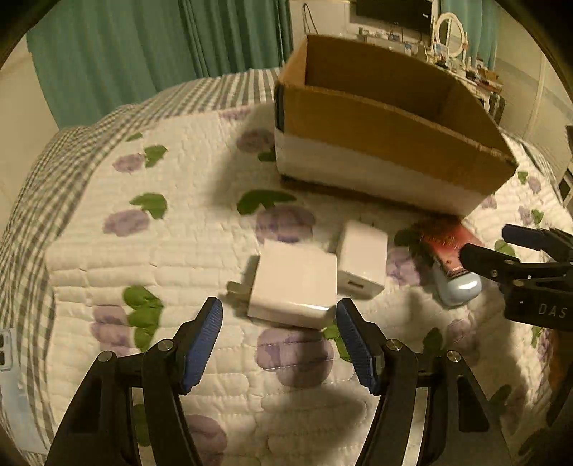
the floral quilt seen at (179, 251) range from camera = 6.1 inches.
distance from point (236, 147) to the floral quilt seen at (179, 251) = 5.6 inches.
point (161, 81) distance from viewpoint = 41.5 inches.
